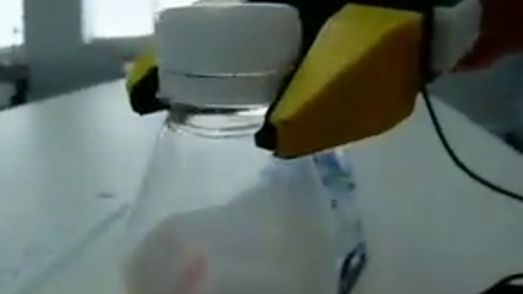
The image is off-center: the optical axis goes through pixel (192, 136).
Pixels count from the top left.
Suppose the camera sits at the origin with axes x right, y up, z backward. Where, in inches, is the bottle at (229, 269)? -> 0.1, -1.1, -3.1
